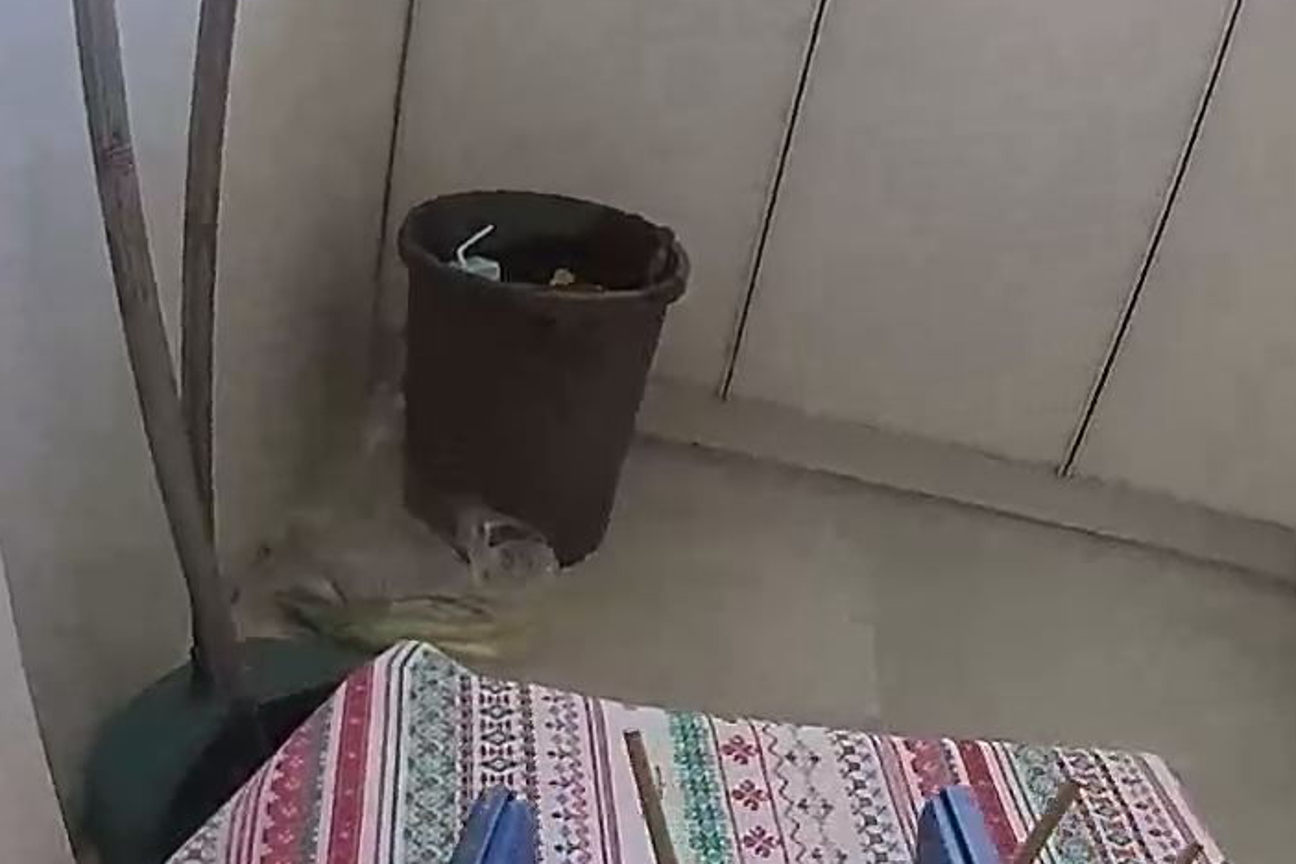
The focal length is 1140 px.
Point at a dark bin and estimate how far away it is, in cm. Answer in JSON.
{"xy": [523, 373], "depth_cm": 92.9}
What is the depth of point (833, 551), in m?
1.223
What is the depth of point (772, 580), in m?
1.155
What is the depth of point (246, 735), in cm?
60.4
